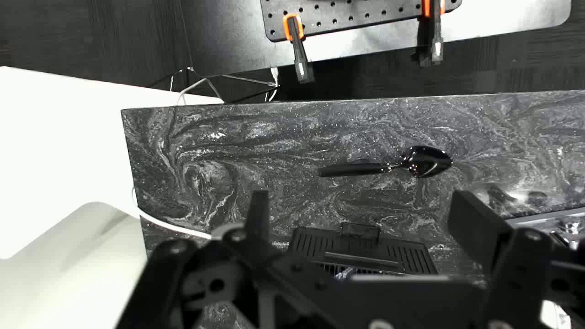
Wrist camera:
**Question:** At what distance from the camera does the point at pixel 567,224 appear in m? Digits only.
**Answer:** 0.525

**Question:** Compare the depth of the spot at pixel 353,108 and the spot at pixel 255,255. Which is farther?
**Answer:** spot at pixel 353,108

**Question:** Which is the more distant of the spot at pixel 563,33 and the spot at pixel 506,201?
**Answer:** spot at pixel 563,33

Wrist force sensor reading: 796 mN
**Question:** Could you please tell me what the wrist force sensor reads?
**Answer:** 796 mN

**Question:** What depth does the camera see the black spoon at pixel 425,162 at in m? Digits only.
**Answer:** 0.563

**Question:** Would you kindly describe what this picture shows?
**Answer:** A view from above of a dark, swirl-patterned surface with a shiny spoon lying on it, black gripper parts along the bottom edge, and clamps on a perforated plate at the top.

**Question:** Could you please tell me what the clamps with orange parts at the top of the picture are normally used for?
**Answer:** Clamps are normally used to hold things firmly in place.

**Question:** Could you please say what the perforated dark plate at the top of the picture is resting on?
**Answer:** A grey surface

